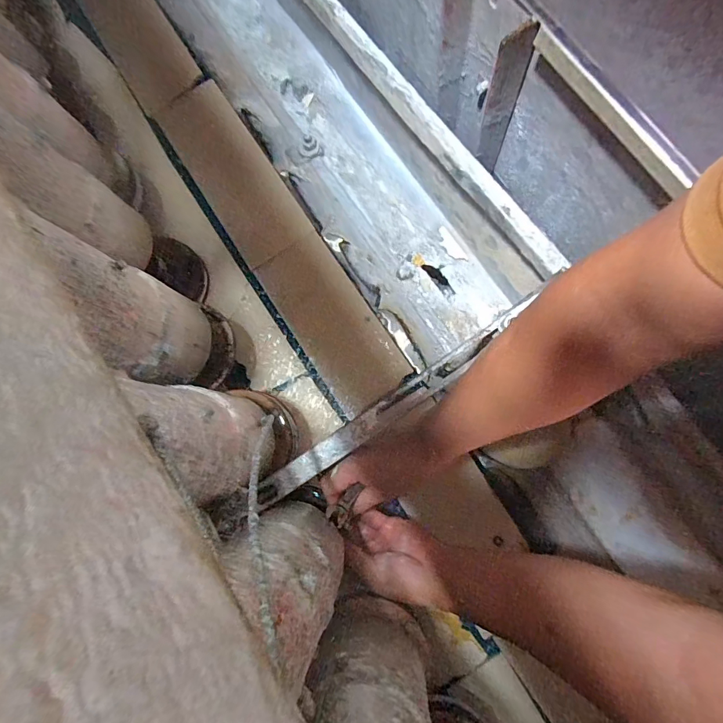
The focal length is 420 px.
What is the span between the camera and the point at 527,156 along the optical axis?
55.0cm

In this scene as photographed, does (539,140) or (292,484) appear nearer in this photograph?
(292,484)

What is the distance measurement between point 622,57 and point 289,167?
54.96 inches

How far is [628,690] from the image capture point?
287mm

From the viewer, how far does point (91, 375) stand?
0.113 m

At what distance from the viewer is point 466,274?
0.610m

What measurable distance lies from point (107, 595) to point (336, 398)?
0.505m

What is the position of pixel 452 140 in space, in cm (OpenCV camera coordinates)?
(10.6, -25.9, 49.1)

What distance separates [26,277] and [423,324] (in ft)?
1.687

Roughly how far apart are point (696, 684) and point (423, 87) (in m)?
0.756

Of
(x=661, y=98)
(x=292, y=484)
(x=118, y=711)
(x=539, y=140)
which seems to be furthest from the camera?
(x=661, y=98)

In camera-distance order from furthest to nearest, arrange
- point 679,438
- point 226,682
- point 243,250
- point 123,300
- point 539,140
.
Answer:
point 243,250 → point 539,140 → point 679,438 → point 123,300 → point 226,682

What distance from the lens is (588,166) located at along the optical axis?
1.531 feet

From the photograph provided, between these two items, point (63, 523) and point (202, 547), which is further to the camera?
point (202, 547)

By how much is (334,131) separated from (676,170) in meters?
0.474

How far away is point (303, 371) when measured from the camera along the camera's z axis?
0.588 meters

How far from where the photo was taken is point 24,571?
0.206 ft

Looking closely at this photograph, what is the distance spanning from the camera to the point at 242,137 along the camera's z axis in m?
0.649

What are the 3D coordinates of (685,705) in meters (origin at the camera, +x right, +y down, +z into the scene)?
(0.200, 0.212, 0.259)

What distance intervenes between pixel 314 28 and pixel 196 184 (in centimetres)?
31.1

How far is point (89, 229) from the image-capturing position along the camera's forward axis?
1.274 feet

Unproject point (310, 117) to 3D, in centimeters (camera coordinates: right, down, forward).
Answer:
(-8.1, -38.9, 66.9)
